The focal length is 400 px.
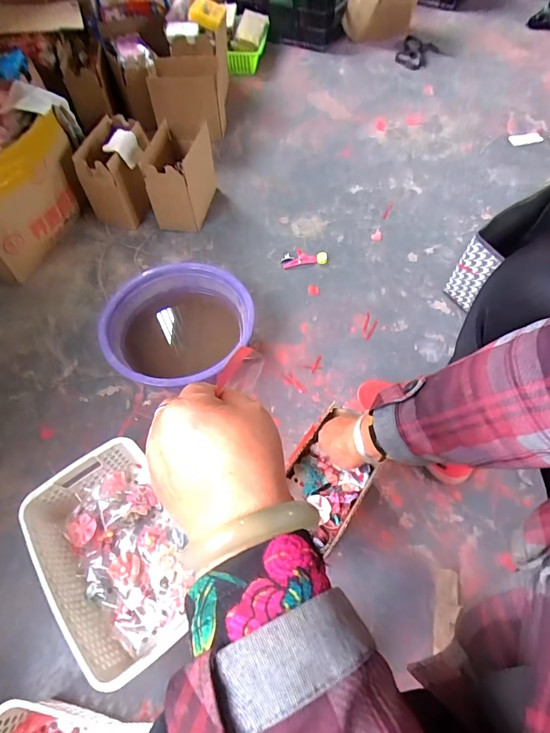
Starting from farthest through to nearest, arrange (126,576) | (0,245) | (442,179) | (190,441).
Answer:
(442,179) > (0,245) > (126,576) > (190,441)

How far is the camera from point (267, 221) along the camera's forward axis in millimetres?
1103

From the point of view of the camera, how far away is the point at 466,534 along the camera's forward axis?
0.665 meters

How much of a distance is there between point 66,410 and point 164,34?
1294mm

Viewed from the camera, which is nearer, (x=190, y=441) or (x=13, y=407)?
(x=190, y=441)

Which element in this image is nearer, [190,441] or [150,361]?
[190,441]

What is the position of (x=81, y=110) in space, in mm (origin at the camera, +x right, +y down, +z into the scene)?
(-630, -832, 1301)

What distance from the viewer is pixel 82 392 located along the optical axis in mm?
826

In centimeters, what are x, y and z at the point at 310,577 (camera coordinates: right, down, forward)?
(1.6, 9.5, 18.0)

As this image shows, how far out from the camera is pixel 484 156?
48.48 inches

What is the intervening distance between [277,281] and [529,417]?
2.436 feet

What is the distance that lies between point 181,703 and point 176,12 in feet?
5.688

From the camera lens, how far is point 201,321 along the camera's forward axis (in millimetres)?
929

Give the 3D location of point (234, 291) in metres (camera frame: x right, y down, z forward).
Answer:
(-0.087, -0.158, 0.846)

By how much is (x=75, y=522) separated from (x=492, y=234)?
94.1 cm

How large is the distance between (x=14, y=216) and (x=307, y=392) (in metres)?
0.770

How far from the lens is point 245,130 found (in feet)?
4.216

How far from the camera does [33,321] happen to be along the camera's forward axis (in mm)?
943

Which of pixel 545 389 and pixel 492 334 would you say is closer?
pixel 545 389

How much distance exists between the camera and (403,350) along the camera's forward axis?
84.8cm

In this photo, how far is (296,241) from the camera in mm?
1047

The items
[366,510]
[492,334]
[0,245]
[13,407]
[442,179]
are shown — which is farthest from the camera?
[442,179]

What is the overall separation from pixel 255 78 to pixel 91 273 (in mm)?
1204
